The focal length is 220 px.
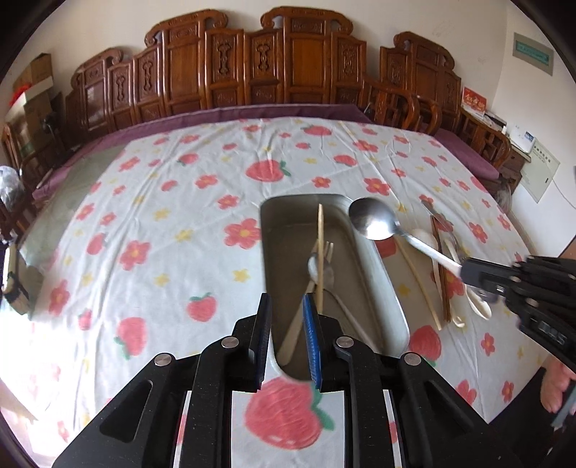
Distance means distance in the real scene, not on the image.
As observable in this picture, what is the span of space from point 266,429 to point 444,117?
181.1 centimetres

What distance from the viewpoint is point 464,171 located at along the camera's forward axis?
0.493 metres

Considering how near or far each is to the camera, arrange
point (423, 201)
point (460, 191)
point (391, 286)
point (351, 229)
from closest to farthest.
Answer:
point (391, 286)
point (351, 229)
point (423, 201)
point (460, 191)

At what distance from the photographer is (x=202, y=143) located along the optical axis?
48.3 cm

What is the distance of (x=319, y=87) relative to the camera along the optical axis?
1.010 meters

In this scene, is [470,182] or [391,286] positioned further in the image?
[470,182]

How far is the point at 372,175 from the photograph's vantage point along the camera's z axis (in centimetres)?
40.8

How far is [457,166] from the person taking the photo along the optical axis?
1.656ft

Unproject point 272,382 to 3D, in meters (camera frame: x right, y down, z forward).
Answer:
(-0.015, 0.133, 0.184)

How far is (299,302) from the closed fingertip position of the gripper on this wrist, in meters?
0.112

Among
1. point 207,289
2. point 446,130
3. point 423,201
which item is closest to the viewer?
point 207,289

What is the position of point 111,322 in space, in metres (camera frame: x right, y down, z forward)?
(-0.225, 0.099, 0.203)

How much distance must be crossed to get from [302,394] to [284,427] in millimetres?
39

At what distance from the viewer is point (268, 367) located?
0.193 meters

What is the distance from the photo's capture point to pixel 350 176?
39.8cm

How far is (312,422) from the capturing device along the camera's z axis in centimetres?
15.8

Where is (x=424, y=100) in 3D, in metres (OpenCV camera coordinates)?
(0.587, -0.618, 0.662)

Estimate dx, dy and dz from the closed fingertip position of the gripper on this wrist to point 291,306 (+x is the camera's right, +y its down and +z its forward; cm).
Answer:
(0.4, 3.2, 10.5)

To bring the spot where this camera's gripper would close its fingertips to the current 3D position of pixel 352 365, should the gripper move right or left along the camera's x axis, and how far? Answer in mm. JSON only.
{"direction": "right", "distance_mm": 23}

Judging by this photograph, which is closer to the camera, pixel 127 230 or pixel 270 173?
pixel 127 230

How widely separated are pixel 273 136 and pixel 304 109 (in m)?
0.645

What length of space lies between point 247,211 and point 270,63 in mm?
1105

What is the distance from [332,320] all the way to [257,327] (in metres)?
0.035

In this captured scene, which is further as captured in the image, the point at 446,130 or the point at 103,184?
the point at 446,130

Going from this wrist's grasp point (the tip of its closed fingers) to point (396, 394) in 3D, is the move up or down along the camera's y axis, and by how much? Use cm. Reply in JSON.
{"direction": "down", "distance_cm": 2.0}

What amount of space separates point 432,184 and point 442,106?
1268 mm

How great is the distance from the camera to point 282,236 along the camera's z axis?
11.66 inches
